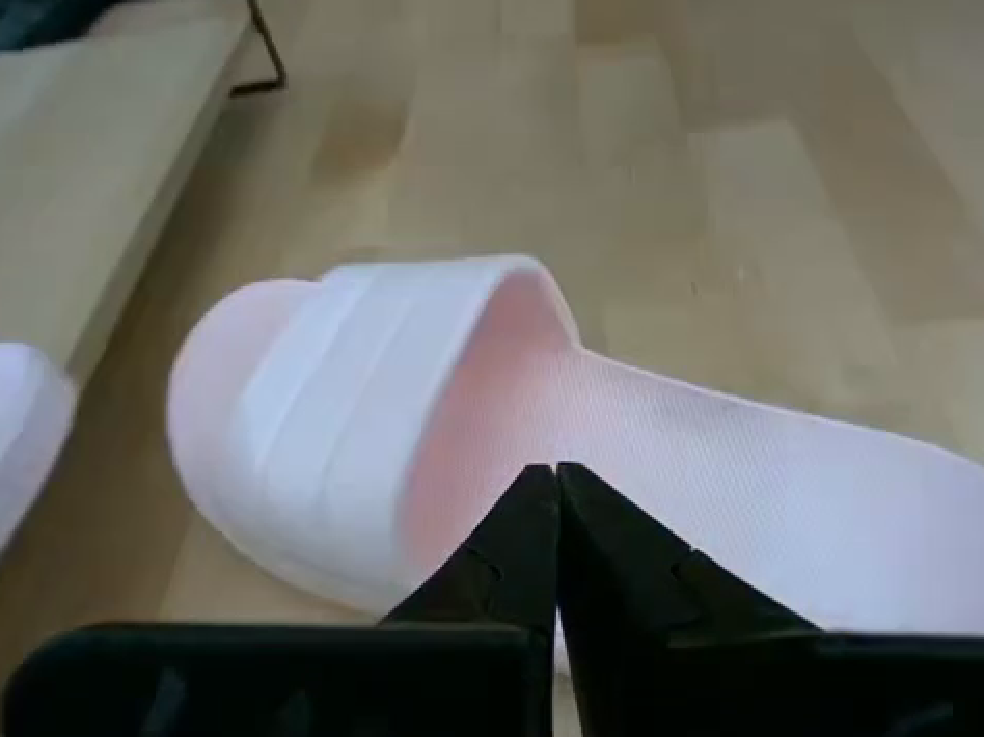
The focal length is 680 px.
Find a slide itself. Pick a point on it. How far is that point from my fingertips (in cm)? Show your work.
Where the fingertips would meet: pixel (556, 499), depth ≈ 11.0 cm
Slide itself: pixel (385, 383), depth ≈ 16.8 cm
Ahead = object depth - fingertip depth = 16.8 - 11.0 = 5.8 cm
Right of the fingertips ≈ -3.7 cm
Down from the fingertips ≈ -1.9 cm
Straight-line distance = √(ahead² + right² + down²) = √(5.8² + (-3.7)² + (-1.9)²) = 7.1 cm
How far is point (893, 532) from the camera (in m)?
0.166
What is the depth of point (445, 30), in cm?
43.5
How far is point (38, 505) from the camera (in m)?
0.239
